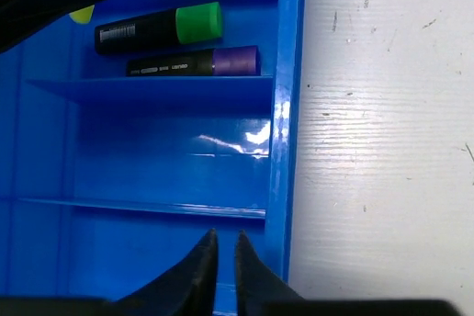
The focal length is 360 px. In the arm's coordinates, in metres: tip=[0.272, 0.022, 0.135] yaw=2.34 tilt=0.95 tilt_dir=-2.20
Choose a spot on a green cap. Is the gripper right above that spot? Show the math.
Green cap: pixel (199, 22)
Where the gripper would land: (270, 227)
Gap right in the picture: about -0.050 m
Gap up in the picture: about 0.150 m
Picture right, in the arm's axes = (cos(yaw), sin(yaw)) = (cos(2.34), sin(2.34)) = (-0.696, 0.718)
Picture up, in the arm's axes = (-sin(yaw), cos(yaw)) = (-0.718, -0.696)
Move = gap right * picture right + gap up * picture up = -0.050 * (-0.696, 0.718) + 0.150 * (-0.718, -0.696) = (-0.073, -0.140) m
Target = tip + move = (0.272, 0.022) + (-0.073, -0.140) = (0.199, -0.118) m
Distance to move = sqrt((-0.073)^2 + (-0.140)^2) = 0.158 m
Lined up (within 0.02 m)? 0.158 >= 0.02, so no
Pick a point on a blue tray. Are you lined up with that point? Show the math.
Blue tray: pixel (107, 169)
Where the gripper would land: (270, 227)
Gap right in the picture: about -0.134 m
Gap up in the picture: about 0.045 m
Picture right, in the arm's axes = (cos(yaw), sin(yaw)) = (cos(2.34), sin(2.34)) = (-0.696, 0.718)
Picture up, in the arm's axes = (-sin(yaw), cos(yaw)) = (-0.718, -0.696)
Move = gap right * picture right + gap up * picture up = -0.134 * (-0.696, 0.718) + 0.045 * (-0.718, -0.696) = (0.061, -0.128) m
Target = tip + move = (0.272, 0.022) + (0.061, -0.128) = (0.333, -0.106) m
Distance to move = sqrt(0.061^2 + (-0.128)^2) = 0.142 m
Lined up (within 0.02 m)? 0.142 >= 0.02, so no
